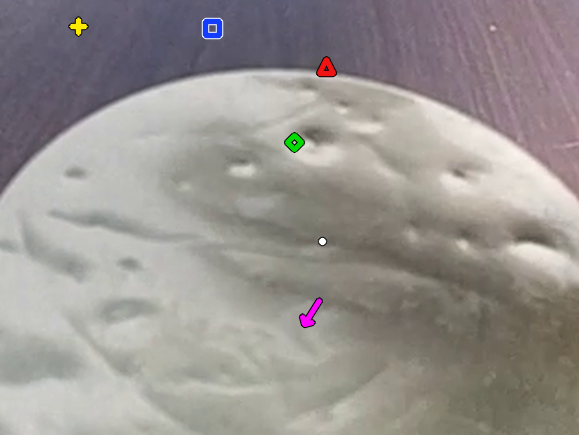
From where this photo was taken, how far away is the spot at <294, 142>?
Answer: about 8.4 cm
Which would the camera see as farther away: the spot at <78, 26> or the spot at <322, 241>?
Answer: the spot at <78, 26>
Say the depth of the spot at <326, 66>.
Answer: about 22.3 cm
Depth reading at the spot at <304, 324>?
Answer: about 6.4 cm
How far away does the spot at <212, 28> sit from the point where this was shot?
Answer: about 23.5 cm
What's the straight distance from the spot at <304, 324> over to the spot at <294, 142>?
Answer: about 3.0 cm
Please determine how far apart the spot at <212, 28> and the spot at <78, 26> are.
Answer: about 5.4 cm
